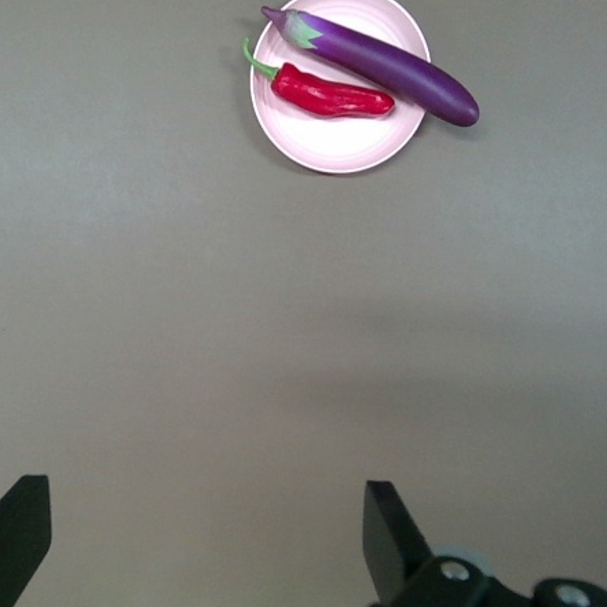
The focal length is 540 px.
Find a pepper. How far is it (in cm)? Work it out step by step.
Position in the image: (321, 97)
Opposite edges: (253, 65), (380, 115)
Size in pixels = √((380 − 253)² + (115 − 65)²) = 136 px
Actual size ≈ 14.9 cm
Depth = focal length × actual size ÷ size in pixels = 540 × 14.9 ÷ 136 = 59.2 cm
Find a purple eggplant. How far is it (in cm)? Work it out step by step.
Position in the image: (412, 77)
Opposite edges: (266, 6), (478, 112)
Size in pixels = √((478 − 266)² + (112 − 6)²) = 237 px
Actual size ≈ 25.0 cm
Depth = focal length × actual size ÷ size in pixels = 540 × 25.0 ÷ 237 = 57.0 cm
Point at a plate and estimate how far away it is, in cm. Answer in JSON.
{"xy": [324, 145], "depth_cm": 60.9}
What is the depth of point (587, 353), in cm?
64.8
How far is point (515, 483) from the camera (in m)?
0.672
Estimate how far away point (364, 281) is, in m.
0.638
